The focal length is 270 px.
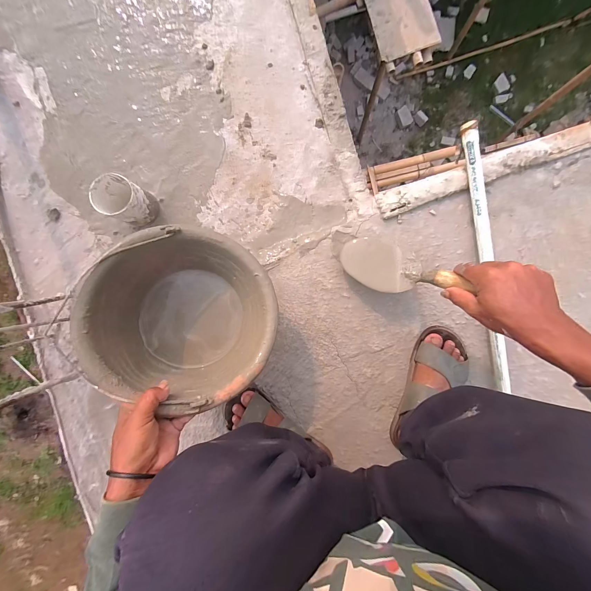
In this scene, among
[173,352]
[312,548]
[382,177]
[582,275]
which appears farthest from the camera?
[382,177]

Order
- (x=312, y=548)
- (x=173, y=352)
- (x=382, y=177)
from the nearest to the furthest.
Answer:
(x=312, y=548)
(x=173, y=352)
(x=382, y=177)

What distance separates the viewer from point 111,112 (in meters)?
0.58

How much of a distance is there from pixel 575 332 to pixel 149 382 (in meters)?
0.51

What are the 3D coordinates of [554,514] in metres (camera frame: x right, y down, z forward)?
(0.147, 0.124, 0.157)

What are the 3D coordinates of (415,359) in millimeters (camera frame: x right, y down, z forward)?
(233, 125, 535)

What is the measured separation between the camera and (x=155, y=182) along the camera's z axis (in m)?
0.58

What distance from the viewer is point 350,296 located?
546mm

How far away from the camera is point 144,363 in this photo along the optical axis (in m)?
0.42

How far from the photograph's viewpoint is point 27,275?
580mm

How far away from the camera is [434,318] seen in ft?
1.79

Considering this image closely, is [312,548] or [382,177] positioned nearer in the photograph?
[312,548]

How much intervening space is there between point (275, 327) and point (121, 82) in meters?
0.62

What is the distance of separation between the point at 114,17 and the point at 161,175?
338 millimetres

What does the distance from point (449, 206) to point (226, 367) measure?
51.1 centimetres

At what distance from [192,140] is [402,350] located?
2.020 ft

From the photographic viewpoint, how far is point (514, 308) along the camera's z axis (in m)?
0.30

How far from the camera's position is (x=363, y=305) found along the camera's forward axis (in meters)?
0.55

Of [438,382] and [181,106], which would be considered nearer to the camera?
[438,382]

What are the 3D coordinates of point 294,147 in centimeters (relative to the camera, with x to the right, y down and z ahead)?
(-0.2, -30.2, 55.7)

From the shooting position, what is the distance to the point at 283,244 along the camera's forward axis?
1.809 feet

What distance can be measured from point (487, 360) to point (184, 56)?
2.865ft

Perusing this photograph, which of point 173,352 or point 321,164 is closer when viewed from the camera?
point 173,352
